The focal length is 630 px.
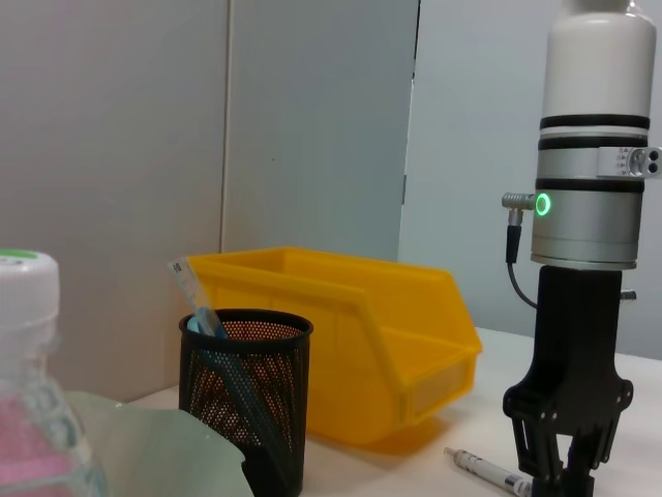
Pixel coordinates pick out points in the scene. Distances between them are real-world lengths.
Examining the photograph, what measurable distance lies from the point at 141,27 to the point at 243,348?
0.950 ft

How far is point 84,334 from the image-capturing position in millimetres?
489

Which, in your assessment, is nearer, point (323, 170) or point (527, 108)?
point (323, 170)

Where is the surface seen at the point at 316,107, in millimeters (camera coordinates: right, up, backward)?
(-9, 163, -716)

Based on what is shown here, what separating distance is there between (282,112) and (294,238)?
141mm

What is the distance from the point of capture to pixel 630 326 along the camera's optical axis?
2.811ft

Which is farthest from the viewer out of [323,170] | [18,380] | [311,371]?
[323,170]

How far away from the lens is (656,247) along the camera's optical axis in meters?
0.84

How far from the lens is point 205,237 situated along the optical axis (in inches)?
23.18

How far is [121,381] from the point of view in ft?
1.72

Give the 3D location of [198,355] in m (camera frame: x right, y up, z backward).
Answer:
(-0.072, -0.060, -0.363)

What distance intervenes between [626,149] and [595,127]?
1.8 centimetres

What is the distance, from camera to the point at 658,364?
2.391ft

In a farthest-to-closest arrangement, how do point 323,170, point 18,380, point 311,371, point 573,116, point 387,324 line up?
point 323,170
point 387,324
point 311,371
point 573,116
point 18,380

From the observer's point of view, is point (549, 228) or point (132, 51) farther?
point (132, 51)

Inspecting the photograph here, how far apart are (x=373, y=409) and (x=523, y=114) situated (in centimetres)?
57.3

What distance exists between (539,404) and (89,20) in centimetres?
39.6

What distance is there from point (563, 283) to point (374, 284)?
26.9cm

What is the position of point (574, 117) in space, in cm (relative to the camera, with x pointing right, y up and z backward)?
(12.2, 6.5, -30.9)

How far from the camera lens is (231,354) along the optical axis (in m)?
0.36

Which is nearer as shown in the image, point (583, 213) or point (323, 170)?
point (583, 213)

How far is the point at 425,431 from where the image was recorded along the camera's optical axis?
50.6cm

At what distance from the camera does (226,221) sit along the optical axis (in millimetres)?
611
